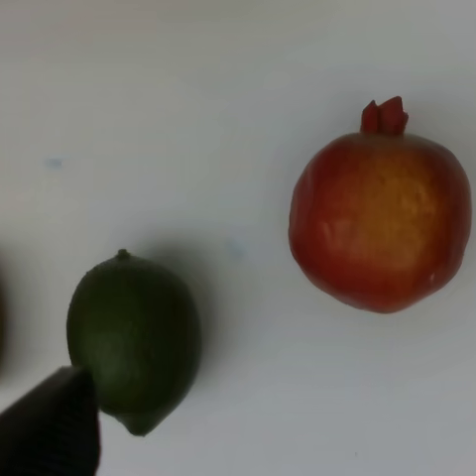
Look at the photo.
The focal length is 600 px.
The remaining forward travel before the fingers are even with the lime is 12.3 cm.
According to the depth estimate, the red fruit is 23.0 cm from the camera.
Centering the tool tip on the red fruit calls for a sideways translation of 3.3 cm right.
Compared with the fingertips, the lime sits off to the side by 6.8 cm left.
